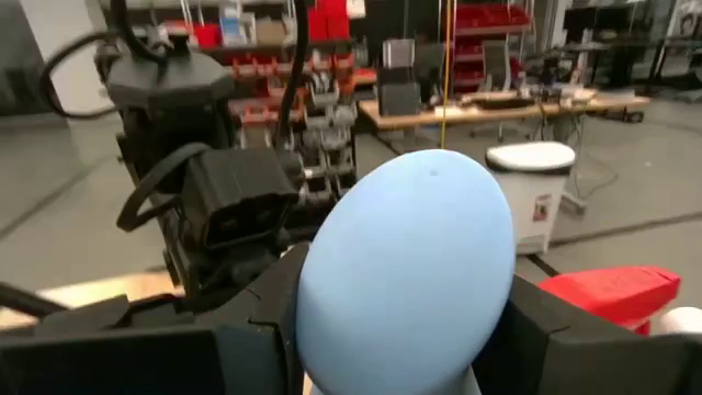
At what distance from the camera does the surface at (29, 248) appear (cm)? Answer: I'd estimate 241 cm.
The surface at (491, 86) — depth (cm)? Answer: Roughly 407 cm.
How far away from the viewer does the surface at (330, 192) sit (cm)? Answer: The surface at (330, 192) sits about 229 cm away.
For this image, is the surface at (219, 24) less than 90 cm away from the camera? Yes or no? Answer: no
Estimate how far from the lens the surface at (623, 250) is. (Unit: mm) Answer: I'd say 2066 mm.
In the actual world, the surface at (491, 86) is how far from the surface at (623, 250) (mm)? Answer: 2565 mm
